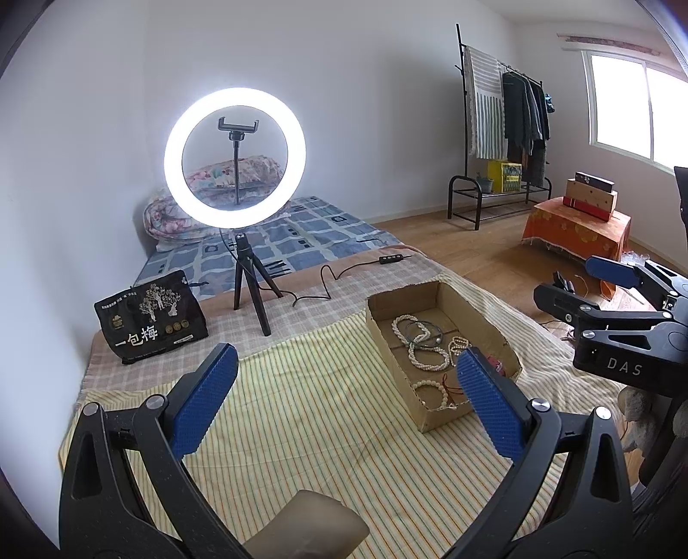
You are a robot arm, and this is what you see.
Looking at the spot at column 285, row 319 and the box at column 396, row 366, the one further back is the spot at column 285, row 319.
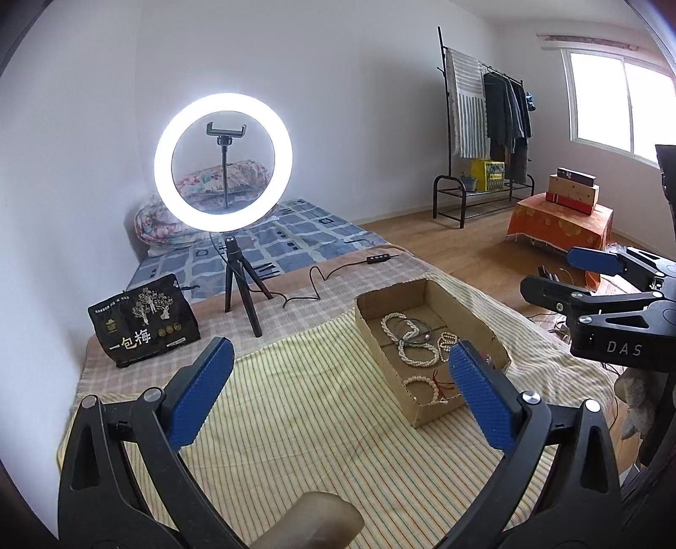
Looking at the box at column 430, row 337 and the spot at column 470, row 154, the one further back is the spot at column 470, row 154.
